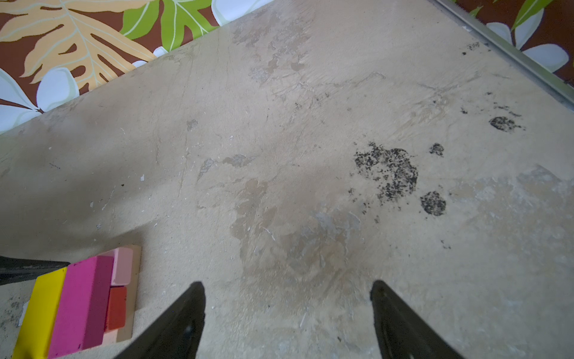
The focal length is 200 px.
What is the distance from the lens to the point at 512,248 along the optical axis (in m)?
0.143

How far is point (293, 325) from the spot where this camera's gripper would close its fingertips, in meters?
0.081

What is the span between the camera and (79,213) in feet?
0.815

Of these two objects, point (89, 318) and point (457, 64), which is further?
point (457, 64)

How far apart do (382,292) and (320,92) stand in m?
0.207

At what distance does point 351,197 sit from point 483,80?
0.172 meters

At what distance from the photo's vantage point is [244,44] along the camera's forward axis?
0.310m

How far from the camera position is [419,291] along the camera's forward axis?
0.476 feet

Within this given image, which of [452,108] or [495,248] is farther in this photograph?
[452,108]

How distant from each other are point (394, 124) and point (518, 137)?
0.096m

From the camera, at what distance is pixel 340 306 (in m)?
0.152

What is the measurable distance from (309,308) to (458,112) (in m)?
0.213

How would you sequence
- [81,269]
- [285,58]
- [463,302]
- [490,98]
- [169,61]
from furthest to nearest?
[169,61]
[285,58]
[490,98]
[81,269]
[463,302]

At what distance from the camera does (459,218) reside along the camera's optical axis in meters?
0.157

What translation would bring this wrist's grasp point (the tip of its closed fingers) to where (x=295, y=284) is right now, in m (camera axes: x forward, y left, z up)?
(0.070, -0.008, -0.031)

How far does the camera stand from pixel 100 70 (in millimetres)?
376

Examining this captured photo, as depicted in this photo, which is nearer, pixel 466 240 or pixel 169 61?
pixel 466 240

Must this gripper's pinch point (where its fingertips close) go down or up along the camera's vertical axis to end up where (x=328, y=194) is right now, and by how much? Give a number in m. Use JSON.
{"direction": "up", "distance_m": 0.036}

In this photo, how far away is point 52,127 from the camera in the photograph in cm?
34.0

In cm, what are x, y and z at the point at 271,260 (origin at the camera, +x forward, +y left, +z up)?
(17.6, 1.3, -6.7)

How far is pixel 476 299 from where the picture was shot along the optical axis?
137 millimetres

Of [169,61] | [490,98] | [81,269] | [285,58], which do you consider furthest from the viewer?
[169,61]

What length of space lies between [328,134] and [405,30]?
0.164 metres

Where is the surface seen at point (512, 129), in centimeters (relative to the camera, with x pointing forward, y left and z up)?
(17.4, -19.5, 3.9)

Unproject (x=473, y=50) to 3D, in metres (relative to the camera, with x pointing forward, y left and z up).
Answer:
(0.214, -0.198, 0.127)

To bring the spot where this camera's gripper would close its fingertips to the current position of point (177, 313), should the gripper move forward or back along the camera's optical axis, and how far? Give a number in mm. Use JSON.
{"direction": "back", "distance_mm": 20}

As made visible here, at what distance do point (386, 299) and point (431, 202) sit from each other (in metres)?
0.121
